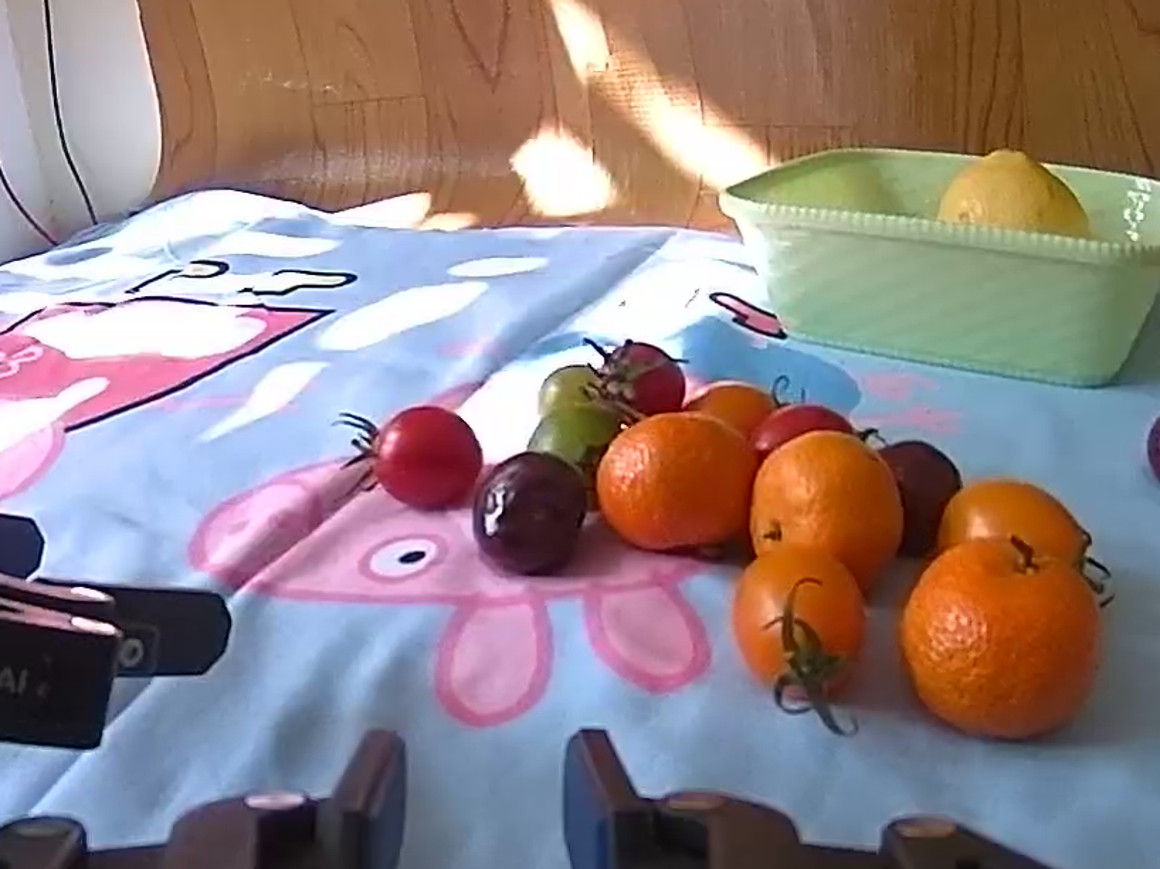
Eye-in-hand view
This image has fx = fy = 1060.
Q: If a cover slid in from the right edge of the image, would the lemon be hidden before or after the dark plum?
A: Before.
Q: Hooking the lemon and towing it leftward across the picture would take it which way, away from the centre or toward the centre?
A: Toward the centre.
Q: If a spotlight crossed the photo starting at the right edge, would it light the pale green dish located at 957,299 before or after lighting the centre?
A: Before.
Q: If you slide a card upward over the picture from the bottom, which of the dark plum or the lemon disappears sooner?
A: The dark plum.
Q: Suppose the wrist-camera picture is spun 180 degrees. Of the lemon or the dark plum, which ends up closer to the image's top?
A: The dark plum.
